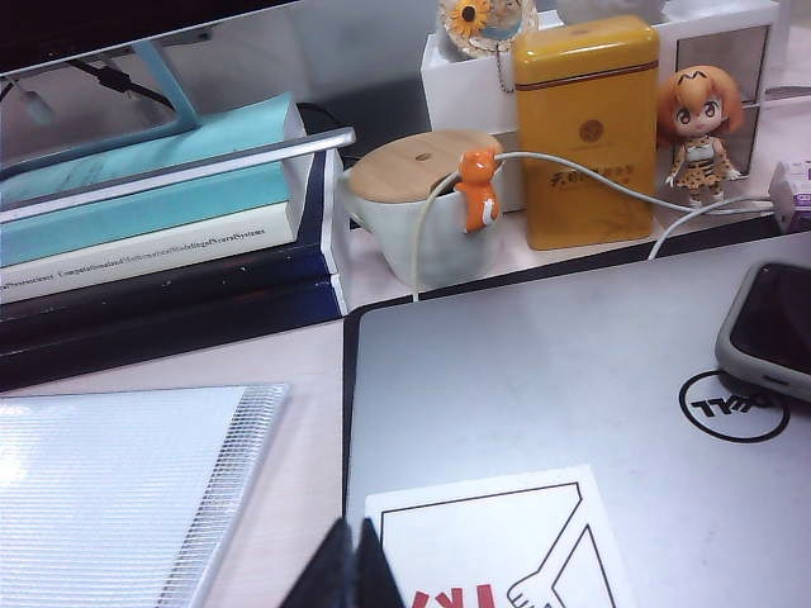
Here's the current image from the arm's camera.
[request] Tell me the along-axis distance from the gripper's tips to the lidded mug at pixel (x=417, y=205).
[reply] 26.4 centimetres.
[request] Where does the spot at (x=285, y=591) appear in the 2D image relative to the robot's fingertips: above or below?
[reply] Below.
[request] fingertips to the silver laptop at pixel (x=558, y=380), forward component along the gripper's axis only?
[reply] 14.8 centimetres.
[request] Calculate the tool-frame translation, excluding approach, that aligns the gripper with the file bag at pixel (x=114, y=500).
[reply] Left: 14.4 centimetres; down: 15.7 centimetres.
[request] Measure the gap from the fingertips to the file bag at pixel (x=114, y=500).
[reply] 25.1 centimetres.
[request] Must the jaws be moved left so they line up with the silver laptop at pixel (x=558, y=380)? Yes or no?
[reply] No.
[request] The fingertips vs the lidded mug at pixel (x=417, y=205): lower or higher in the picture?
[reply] Lower.
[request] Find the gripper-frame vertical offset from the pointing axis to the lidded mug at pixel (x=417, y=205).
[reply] Down: 5.0 centimetres.
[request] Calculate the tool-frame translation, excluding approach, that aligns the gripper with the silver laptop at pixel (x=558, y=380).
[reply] Right: 7.3 centimetres; down: 8.8 centimetres.
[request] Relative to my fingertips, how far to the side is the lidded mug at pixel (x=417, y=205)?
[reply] Right: 0.6 centimetres.
